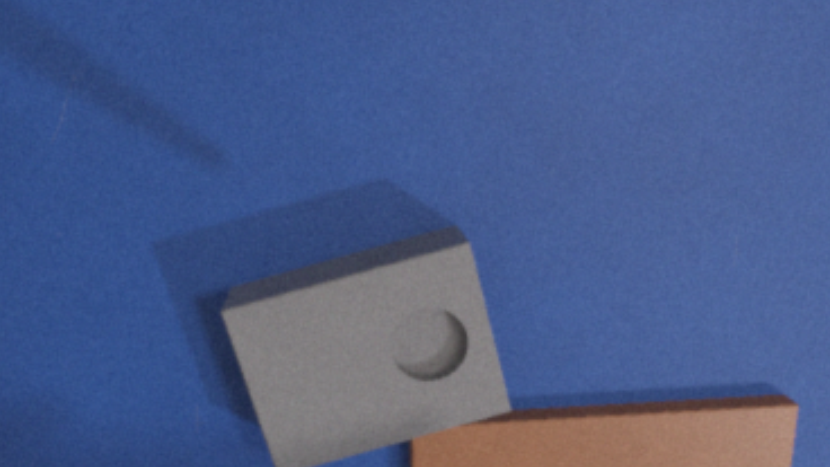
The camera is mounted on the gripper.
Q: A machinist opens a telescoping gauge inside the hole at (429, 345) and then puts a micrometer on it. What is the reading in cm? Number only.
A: 2.4
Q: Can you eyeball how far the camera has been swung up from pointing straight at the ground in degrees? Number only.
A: 15
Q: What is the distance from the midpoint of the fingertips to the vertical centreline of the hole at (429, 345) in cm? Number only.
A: 2.0
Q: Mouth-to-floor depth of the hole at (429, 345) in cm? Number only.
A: 0.5
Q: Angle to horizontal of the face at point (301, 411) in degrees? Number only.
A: 0
